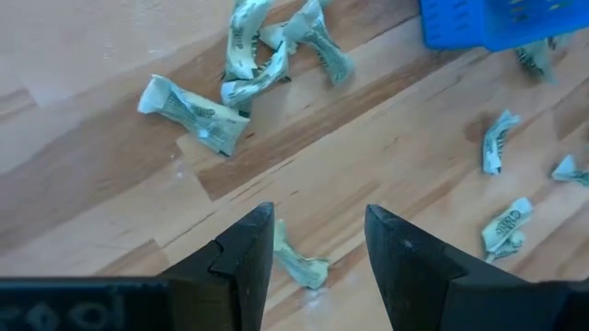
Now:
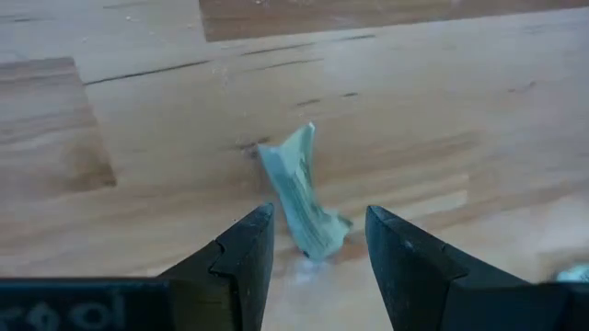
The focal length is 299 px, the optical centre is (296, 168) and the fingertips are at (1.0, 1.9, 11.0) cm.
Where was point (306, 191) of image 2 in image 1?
[292, 254]
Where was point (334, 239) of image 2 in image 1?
[321, 273]
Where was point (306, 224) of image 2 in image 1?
[300, 271]
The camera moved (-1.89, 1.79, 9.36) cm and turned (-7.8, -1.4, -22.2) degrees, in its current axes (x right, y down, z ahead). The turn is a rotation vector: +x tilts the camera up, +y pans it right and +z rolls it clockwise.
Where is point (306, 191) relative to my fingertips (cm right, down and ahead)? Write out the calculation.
In image 1: (292, 254)
Lens distortion: small
Corrected for the turn = (292, 254) rotated by (7.8, 1.4, 22.2) degrees = (276, 206)
Shift in x = 276 - 306 = -30 px
Pixels from centre = 276 - 296 = -20 px
Depth = (focal length · move right - pixels from centre · move ahead) / shift = (299 · (-1.89) - (-20) · 9.36) / (-30) = (-565.11 - (-187.2)) / (-30) = -377.91 / (-30) = 12.6 cm
Right of the camera = (x - centre x) · depth / focal length = (306 - 296) · 12.6 / 299 = 0.4 cm
Down from the camera = (y - centre y) · depth / focal length = (191 - 168) · 12.6 / 299 = 1.0 cm
From the fingertips = (right, down, depth) - fingertips = (0.4, 1.0, 12.6) - (1.0, 1.9, 11.0) = (-0.6, -0.9, 1.6) cm
Between the fingers? no
